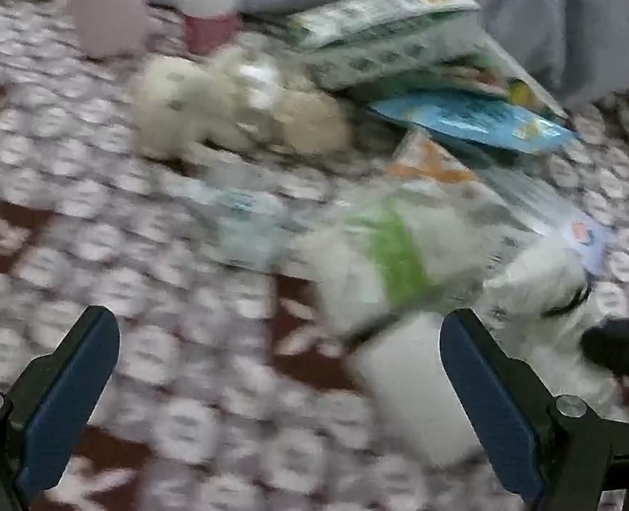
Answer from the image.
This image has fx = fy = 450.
d(the surface at (422, 16), the surface at (539, 140)) (cm)	10.6
Euclidean distance the surface at (406, 279) to the surface at (190, 126) (cm)	15.3
the surface at (223, 233) depth (cm)	21.7
closer to camera (the surface at (190, 126) vs the surface at (115, 61))	surface at (190, 126)
depth to the surface at (539, 140) (cm)	24.6
